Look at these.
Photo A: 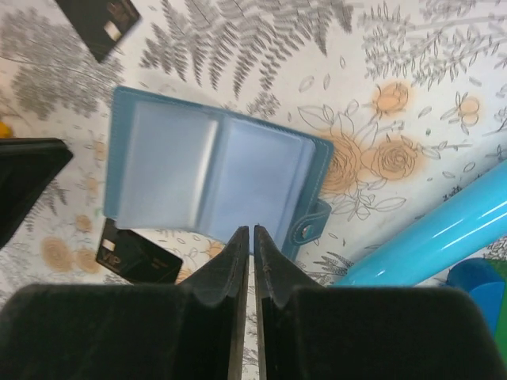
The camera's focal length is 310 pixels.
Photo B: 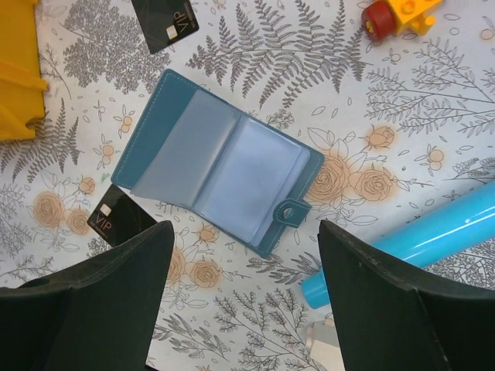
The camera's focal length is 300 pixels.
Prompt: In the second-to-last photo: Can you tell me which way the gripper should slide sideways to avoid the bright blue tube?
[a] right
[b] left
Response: b

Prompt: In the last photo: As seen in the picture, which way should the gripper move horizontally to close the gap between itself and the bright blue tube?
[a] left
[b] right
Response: b

